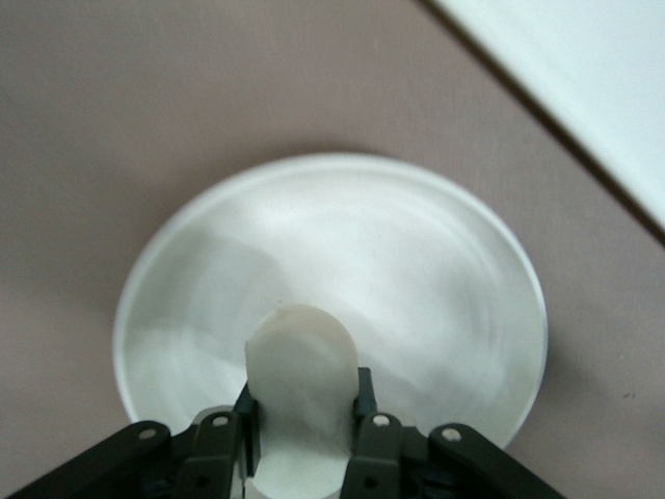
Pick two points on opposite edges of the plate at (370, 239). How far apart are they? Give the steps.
True span ≈ 16.6 cm
Edge pixels: (125, 287), (543, 305)
Apparent span = √((543 - 125)² + (305 - 287)²) = 418 px
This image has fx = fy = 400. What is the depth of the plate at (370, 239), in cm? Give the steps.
Distance = focal length × true span / apparent span = 400 × 16.6 / 418 = 15.9 cm
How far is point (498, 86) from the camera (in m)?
0.17
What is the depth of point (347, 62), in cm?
16.5
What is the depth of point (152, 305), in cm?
15.4
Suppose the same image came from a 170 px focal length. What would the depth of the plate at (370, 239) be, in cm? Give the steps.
Distance = focal length × true span / apparent span = 170 × 16.6 / 418 = 6.8 cm
